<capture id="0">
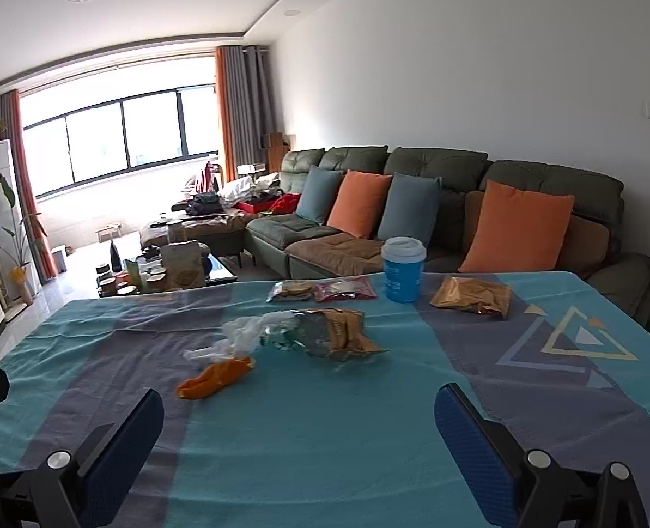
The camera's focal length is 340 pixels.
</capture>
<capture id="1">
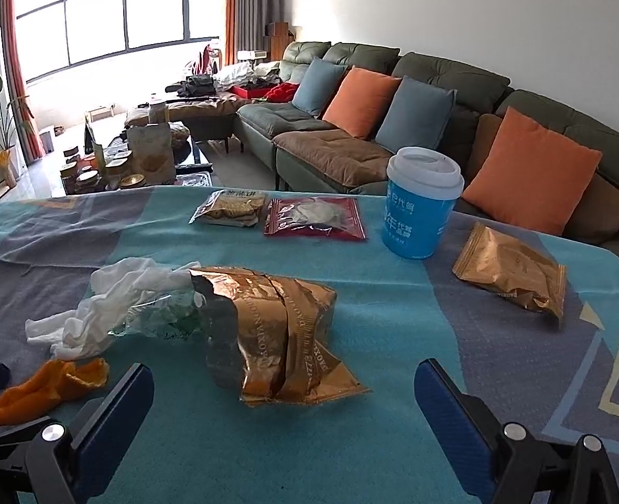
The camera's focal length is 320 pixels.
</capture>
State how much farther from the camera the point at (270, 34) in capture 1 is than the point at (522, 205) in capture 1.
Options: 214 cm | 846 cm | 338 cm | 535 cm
214 cm
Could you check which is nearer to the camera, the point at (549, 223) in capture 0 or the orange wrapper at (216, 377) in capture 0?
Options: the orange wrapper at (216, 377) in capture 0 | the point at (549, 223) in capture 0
the orange wrapper at (216, 377) in capture 0
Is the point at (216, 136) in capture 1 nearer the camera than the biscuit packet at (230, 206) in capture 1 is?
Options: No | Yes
No
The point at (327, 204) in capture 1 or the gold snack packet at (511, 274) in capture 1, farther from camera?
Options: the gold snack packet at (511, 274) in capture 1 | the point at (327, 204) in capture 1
the point at (327, 204) in capture 1
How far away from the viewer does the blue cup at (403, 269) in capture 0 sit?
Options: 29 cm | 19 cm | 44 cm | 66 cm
44 cm
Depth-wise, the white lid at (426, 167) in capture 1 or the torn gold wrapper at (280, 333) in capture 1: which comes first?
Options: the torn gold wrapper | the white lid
the torn gold wrapper
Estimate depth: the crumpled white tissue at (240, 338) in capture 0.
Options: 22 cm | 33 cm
33 cm
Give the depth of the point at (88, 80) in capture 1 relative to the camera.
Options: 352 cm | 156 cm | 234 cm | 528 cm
352 cm
